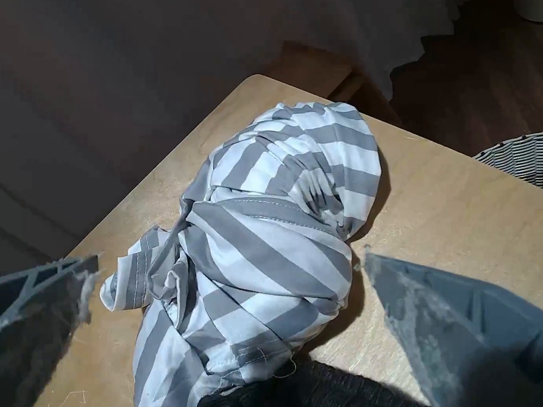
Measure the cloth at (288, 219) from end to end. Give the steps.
Real size: about 21.8 cm
Endpoints: (133, 363), (375, 141)
Size in the image = sqrt((375 - 133)^2 + (363 - 141)^2) = 328 px
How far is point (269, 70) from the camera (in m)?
1.183
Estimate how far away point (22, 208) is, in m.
0.856
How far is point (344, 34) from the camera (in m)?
1.173
